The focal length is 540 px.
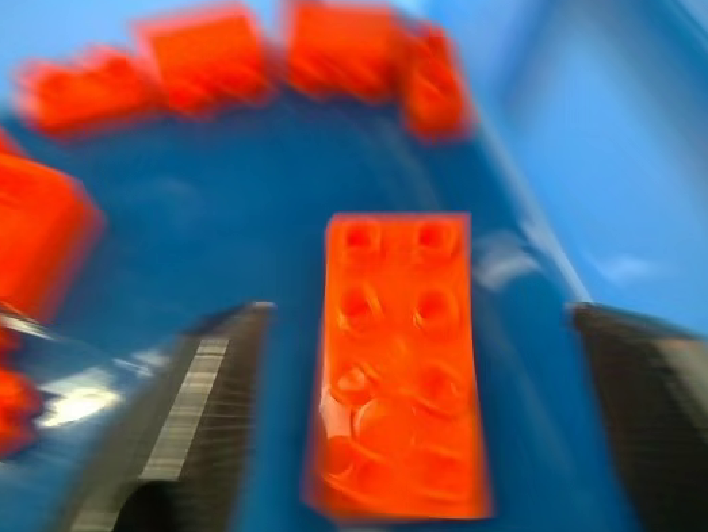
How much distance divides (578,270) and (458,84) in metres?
0.07

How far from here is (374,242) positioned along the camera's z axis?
119 millimetres

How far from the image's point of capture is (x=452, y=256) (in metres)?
0.12

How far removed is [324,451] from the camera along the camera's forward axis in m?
0.10

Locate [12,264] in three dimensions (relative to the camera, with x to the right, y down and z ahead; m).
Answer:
(-0.080, 0.000, 0.121)

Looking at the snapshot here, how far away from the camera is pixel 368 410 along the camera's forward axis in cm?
10.4

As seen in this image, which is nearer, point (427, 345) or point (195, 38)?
point (427, 345)

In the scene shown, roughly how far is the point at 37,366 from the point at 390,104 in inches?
4.96

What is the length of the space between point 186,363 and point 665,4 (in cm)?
10.5

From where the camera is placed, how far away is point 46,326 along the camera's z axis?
0.13m

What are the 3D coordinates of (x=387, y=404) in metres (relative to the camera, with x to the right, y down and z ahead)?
(0.007, 0.027, 0.105)

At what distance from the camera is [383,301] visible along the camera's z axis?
0.374 feet

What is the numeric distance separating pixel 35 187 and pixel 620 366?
133mm

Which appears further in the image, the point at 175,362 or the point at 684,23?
the point at 684,23

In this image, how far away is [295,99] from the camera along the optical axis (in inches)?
6.67

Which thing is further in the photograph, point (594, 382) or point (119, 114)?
point (119, 114)

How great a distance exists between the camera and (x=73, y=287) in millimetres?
136

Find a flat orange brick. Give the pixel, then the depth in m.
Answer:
(400, 364), 0.108 m
